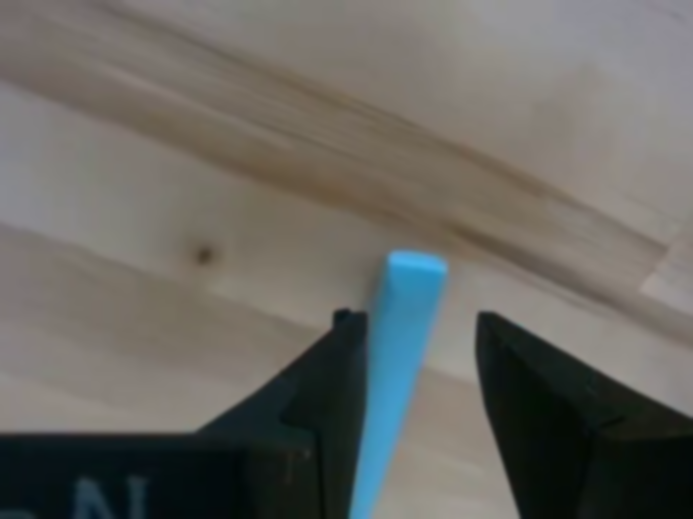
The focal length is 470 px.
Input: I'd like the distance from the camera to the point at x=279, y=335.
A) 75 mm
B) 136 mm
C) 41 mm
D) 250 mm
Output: B) 136 mm
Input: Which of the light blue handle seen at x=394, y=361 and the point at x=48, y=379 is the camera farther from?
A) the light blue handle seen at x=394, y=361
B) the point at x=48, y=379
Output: B) the point at x=48, y=379
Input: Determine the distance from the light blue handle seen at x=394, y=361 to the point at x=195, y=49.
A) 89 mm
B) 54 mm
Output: A) 89 mm
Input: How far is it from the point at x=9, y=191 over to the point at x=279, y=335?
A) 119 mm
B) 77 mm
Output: B) 77 mm
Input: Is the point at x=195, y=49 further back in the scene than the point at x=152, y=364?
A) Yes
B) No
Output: B) No
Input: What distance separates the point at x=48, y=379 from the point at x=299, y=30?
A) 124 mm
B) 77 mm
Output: A) 124 mm
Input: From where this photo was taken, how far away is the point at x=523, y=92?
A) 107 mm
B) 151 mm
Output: A) 107 mm
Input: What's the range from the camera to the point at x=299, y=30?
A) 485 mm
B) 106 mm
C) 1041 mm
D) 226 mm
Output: B) 106 mm
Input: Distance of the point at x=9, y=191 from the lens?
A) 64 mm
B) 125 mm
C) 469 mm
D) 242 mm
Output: B) 125 mm
